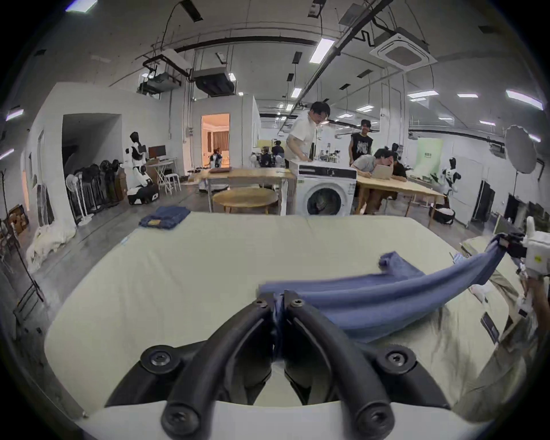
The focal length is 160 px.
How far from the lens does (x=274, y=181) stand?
1536 mm

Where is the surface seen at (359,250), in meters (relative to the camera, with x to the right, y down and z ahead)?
(0.376, 0.135, 0.658)

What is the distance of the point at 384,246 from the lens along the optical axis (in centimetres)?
69.2

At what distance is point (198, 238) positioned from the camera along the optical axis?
693 millimetres

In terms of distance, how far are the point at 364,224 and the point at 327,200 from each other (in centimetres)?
63.6

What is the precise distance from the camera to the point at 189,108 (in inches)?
178.26

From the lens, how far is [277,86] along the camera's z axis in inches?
270.09

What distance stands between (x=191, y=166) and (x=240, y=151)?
6.498 feet

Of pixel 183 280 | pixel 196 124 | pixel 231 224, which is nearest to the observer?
pixel 183 280

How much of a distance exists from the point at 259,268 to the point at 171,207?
2.489 feet

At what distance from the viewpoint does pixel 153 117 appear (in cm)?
362.7

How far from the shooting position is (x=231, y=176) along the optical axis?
4.529 feet

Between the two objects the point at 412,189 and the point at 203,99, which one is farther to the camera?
the point at 203,99

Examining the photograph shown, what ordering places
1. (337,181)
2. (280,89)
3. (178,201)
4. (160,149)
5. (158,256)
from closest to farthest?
(158,256) → (337,181) → (178,201) → (160,149) → (280,89)

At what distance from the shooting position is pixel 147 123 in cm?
341.2

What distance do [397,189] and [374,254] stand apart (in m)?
1.315

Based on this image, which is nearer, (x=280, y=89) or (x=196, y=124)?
(x=196, y=124)

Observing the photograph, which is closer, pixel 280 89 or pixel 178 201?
pixel 178 201

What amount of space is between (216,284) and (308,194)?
3.902ft

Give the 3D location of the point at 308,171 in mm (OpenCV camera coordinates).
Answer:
(287, -427, 1355)

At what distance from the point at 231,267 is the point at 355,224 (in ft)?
2.485

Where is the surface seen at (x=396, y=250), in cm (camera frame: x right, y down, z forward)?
(59.9, 14.8, 65.1)

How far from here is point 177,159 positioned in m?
4.841
